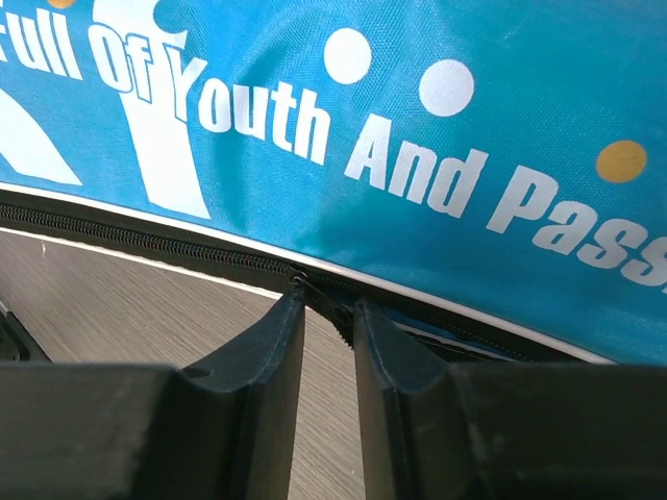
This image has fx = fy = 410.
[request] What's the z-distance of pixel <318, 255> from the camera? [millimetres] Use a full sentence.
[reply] The camera is separated from pixel <318, 255> by 138 millimetres.
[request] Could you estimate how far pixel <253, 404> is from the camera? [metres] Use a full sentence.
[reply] Pixel <253, 404> sits 0.06 metres from the camera.
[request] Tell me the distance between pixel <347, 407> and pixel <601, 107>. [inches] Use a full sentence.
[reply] The direct distance between pixel <347, 407> and pixel <601, 107> works out to 7 inches.
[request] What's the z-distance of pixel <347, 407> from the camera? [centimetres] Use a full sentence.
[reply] Pixel <347, 407> appears at a camera distance of 22 centimetres.
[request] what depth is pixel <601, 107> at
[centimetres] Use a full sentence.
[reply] Seen from the camera, pixel <601, 107> lies at a depth of 10 centimetres.
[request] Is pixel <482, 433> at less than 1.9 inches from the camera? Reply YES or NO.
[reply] YES
